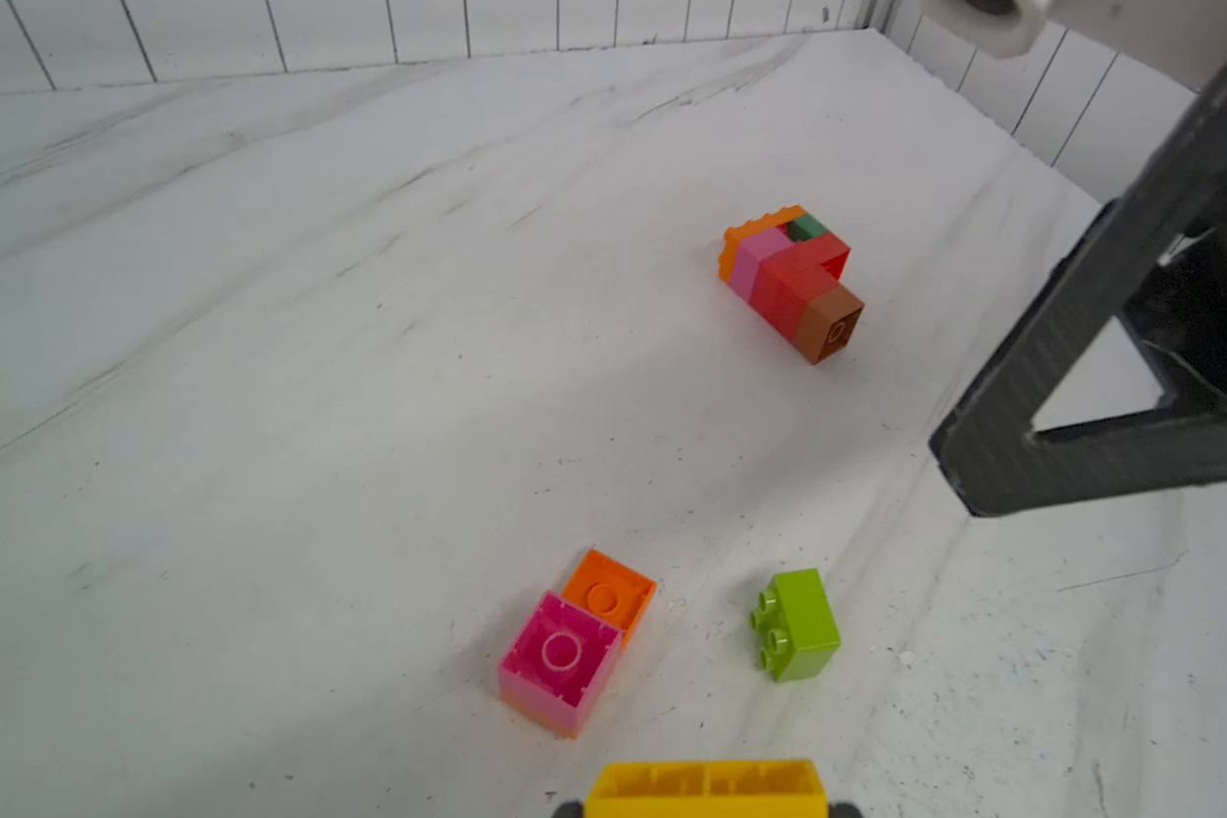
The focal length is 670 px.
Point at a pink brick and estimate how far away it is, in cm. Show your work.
Location: (557, 666)
Opposite edges: (515, 640), (603, 688)
Span in pixels = √((603 − 515)² + (688 − 640)²) = 100 px
Physical span ≈ 3.4 cm
Distance = focal length × physical span ÷ span in pixels = 670 × 3.4 ÷ 100 = 22.8 cm
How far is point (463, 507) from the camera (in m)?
0.282
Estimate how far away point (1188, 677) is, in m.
0.313
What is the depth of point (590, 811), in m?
0.082
